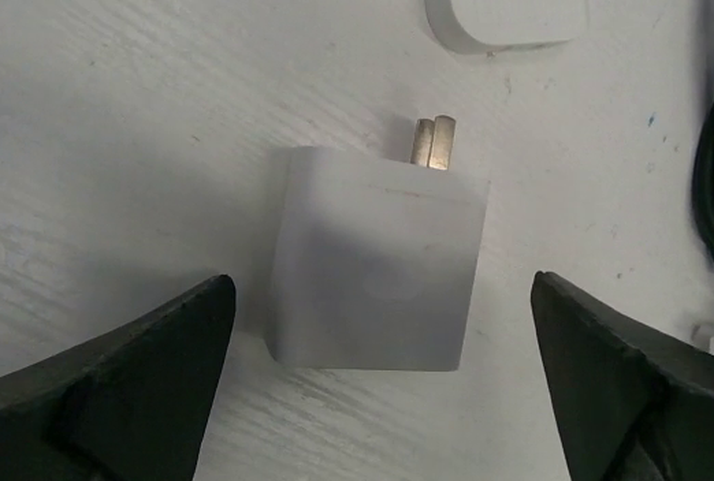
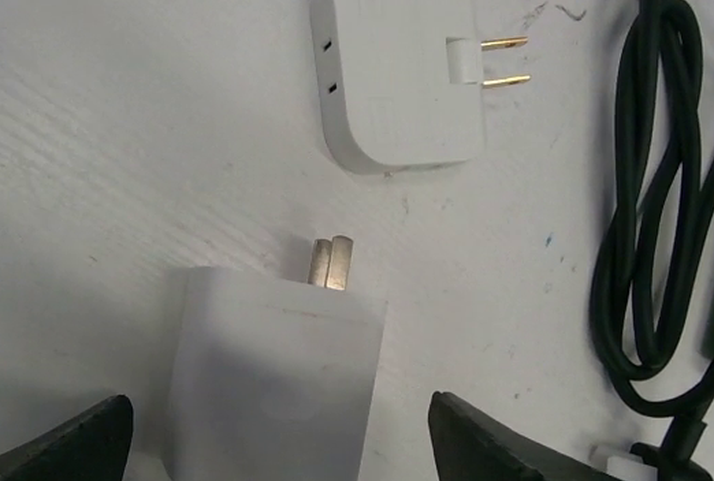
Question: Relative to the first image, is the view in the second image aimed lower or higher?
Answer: higher

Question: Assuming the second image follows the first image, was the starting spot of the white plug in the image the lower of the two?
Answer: no

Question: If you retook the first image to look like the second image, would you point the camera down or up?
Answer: up

